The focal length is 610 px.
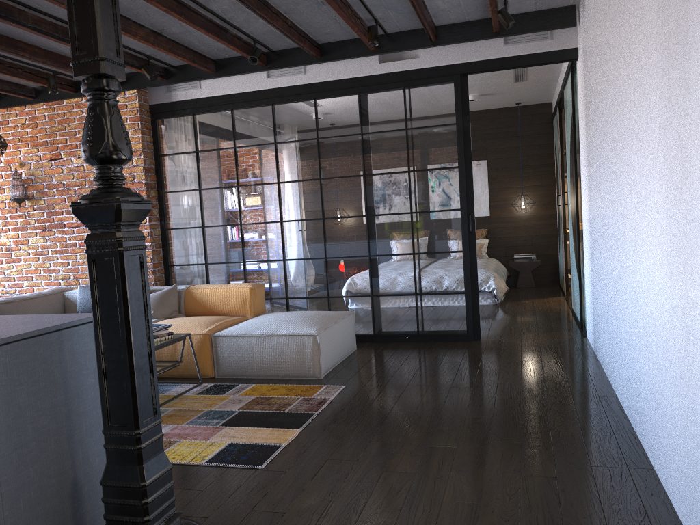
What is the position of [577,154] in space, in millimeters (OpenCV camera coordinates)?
(2146, -1060, 5723)

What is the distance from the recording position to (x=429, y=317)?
18.2 ft

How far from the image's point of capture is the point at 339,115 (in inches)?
221

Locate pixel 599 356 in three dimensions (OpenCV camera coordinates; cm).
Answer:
(184, 66, 447)

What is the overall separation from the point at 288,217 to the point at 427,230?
1.35 metres

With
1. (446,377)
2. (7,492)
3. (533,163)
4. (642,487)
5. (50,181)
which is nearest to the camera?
(7,492)

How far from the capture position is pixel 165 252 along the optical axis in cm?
623

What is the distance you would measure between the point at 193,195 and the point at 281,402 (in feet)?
9.60

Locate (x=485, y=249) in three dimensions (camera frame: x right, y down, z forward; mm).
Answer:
(2051, -252, 9209)

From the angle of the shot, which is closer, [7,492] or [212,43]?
[7,492]

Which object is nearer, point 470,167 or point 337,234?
point 470,167

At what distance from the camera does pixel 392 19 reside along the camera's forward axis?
483 centimetres

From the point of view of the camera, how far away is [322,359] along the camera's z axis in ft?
14.8

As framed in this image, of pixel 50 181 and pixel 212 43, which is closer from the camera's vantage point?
pixel 212 43

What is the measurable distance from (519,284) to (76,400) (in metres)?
7.64

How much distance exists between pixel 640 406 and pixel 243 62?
14.4 feet

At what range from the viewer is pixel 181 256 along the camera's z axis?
620 centimetres

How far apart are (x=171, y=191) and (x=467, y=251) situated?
304 centimetres

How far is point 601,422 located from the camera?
3202mm

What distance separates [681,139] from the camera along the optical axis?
1.93 meters

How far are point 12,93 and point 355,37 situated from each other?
11.3 ft

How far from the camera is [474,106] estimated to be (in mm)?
9020

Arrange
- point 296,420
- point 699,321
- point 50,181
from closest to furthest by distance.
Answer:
point 699,321 → point 296,420 → point 50,181
